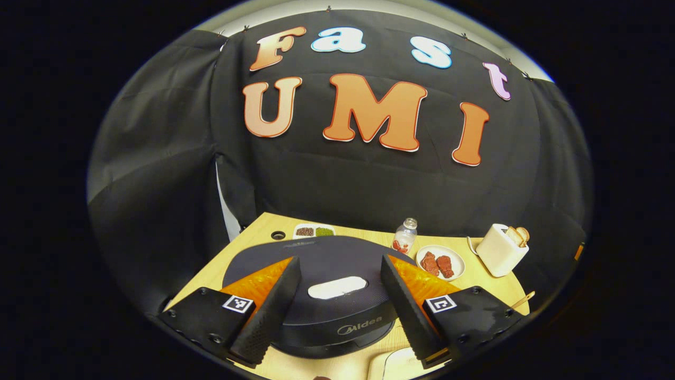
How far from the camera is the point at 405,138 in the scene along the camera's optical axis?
546 millimetres

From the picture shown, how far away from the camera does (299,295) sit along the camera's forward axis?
0.377 ft

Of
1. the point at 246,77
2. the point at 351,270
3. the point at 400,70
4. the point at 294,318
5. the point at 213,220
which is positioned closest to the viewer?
the point at 294,318

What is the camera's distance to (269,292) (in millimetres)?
82

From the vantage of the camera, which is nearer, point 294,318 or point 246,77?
point 294,318

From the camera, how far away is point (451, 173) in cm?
55.1

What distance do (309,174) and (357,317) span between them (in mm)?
635

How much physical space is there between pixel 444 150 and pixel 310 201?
0.602 meters

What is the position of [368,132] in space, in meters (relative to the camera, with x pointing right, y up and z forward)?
(0.109, 0.231, 0.567)

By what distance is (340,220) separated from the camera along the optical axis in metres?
0.746

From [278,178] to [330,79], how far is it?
52.4 centimetres

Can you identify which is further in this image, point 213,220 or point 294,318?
point 213,220

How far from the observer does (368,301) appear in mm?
106

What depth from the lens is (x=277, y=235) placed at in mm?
617

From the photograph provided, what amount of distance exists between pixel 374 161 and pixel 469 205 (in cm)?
48.1

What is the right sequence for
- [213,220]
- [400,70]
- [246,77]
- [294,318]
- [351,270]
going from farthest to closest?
[213,220]
[246,77]
[400,70]
[351,270]
[294,318]

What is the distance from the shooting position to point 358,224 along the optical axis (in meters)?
0.731

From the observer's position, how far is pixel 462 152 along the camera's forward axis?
0.508 metres

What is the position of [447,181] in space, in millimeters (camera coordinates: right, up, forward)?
(434, 41, 567)

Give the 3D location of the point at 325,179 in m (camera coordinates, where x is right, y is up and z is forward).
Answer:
(-0.049, 0.047, 0.681)

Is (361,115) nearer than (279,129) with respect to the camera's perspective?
Yes

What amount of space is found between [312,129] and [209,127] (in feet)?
1.927

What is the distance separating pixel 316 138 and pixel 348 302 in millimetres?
614
